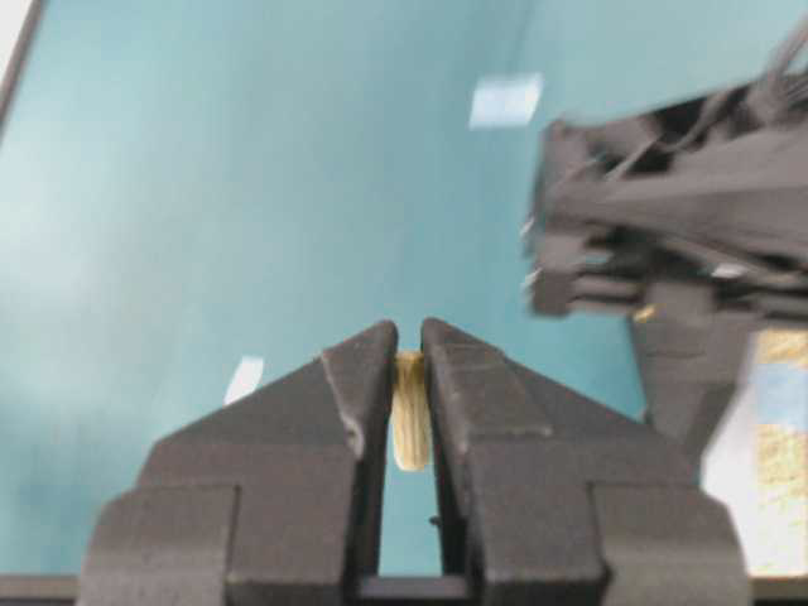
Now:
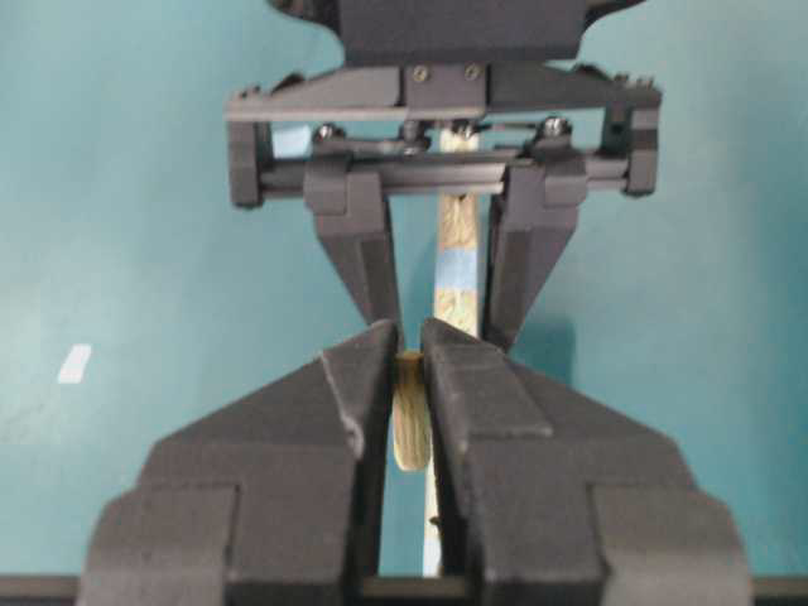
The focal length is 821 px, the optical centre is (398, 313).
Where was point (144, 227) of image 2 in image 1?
[312, 183]
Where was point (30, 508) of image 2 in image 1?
hidden
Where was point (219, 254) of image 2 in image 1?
[406, 234]
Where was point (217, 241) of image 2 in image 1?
[405, 216]
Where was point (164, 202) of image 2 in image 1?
[338, 151]
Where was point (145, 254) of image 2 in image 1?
[314, 220]
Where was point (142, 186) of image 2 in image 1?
[309, 124]
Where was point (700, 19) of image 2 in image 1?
out of view
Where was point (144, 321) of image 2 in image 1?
[314, 313]
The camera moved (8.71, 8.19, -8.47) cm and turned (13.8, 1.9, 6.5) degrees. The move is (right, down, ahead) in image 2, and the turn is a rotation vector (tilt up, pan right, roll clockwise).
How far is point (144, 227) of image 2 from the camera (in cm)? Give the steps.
Same point in image 1: (312, 183)
Lens distortion: small
With the camera's turn undone = (312, 183) rotated by (-13.8, -1.9, -6.5) degrees = (282, 394)
Shift in y = 394 - 227 = 167 px
Pixels from centre = 394 - 313 = 81 px
Depth = (focal length * move down - pixels from centre * move ahead) / shift = (821 * 8.19 - 81 * (-8.47)) / 167 = (6723.99 - (-686.07)) / 167 = 7410.06 / 167 = 44.4 cm
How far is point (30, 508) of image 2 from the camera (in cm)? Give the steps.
Same point in image 1: hidden, so can't triangulate
Depth by eye: about 36.7 cm
